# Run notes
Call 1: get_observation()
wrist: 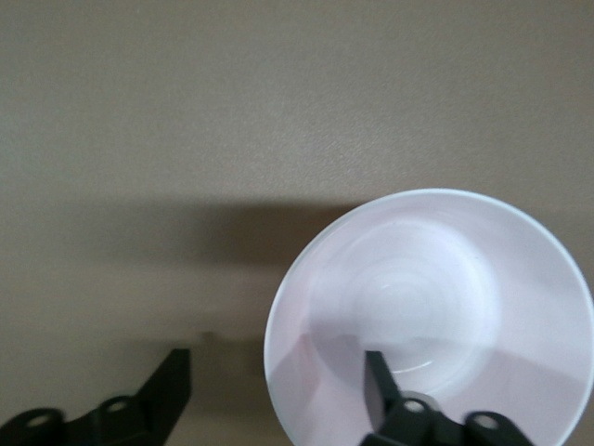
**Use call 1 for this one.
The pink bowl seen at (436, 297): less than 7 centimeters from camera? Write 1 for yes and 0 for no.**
0

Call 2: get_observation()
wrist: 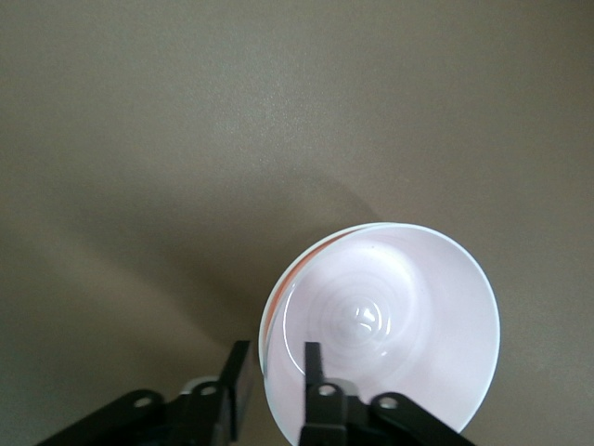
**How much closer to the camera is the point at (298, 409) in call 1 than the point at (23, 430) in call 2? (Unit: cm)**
6.3 centimeters

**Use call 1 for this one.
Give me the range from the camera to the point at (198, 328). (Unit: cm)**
About 17.8 centimeters

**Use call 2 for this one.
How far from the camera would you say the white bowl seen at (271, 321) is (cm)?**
About 19.3 centimeters

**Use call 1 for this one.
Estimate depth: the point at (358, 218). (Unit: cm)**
About 16.3 centimeters

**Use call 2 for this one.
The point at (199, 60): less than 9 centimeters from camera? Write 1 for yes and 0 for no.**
0

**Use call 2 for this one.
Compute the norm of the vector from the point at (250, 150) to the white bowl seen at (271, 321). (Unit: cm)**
About 9.5 centimeters

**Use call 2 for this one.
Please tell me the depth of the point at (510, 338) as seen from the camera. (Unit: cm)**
About 23.6 centimeters

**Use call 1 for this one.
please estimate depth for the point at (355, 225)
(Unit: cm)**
About 16.5 centimeters

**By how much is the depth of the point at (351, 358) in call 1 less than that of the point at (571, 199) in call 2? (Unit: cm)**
4.5 centimeters

